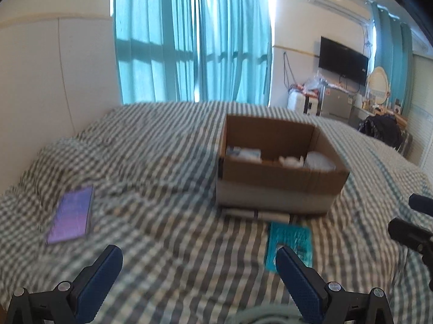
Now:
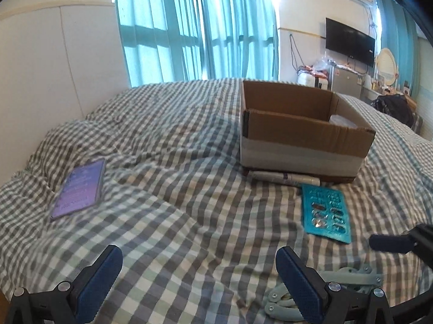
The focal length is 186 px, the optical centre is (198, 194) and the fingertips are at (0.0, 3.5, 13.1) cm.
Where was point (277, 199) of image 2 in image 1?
[245, 236]
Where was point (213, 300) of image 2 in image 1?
[180, 323]
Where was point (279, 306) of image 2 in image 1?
out of view
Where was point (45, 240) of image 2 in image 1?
[44, 267]
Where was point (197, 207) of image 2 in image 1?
[173, 242]
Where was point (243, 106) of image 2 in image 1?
[224, 142]
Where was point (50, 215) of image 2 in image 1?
[45, 239]
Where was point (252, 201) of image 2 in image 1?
[223, 239]
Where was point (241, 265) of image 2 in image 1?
[207, 295]
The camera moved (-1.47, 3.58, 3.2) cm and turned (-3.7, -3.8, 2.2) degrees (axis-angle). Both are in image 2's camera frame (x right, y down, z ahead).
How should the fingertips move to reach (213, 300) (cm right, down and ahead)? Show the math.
Same point in image 1: (180, 323)
Lens distortion: too large to triangulate
Depth ≈ 13.0 cm
Right of the camera ≈ 1.2 cm
Down from the camera ≈ 8.4 cm
From the fingertips = (right, down, depth) - fingertips = (1.2, 8.4, 13.0) - (0.0, 3.5, 13.1) = (1.2, 4.9, -0.1) cm
Is that point where the fingertips would close? no
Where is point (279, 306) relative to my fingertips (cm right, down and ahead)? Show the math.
Same point in image 1: out of view, so can't triangulate
Depth ≈ 13.4 cm
Right of the camera ≈ 7.2 cm
Down from the camera ≈ 10.1 cm
From the fingertips = (right, down, depth) - fingertips = (7.2, 10.1, 13.4) - (0.0, 3.5, 13.1) = (7.2, 6.6, 0.3) cm
Is that point where the fingertips would close? no
